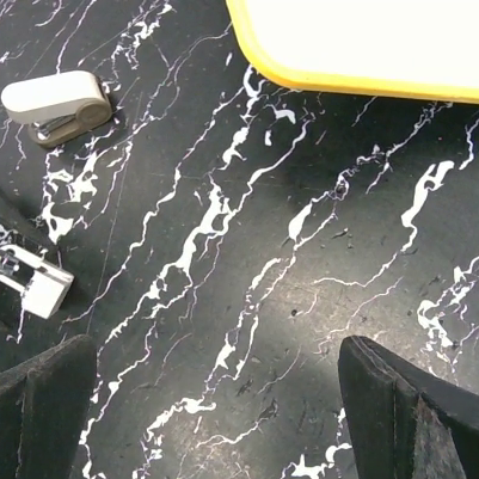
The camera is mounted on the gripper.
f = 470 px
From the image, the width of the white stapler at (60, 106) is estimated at 6.0 centimeters.
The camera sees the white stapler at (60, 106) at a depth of 31.4 centimeters.
